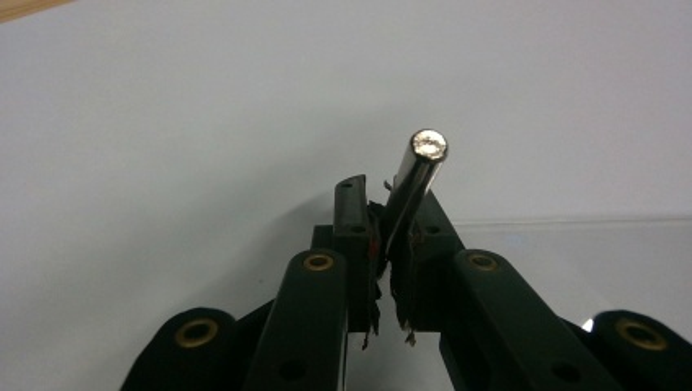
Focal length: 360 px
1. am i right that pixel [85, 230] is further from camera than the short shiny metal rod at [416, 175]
Yes
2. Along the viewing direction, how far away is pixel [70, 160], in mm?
127
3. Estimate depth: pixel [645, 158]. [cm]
14.4
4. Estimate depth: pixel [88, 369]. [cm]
9.8
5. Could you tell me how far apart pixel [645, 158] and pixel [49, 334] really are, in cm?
21.9
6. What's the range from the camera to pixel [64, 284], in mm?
107
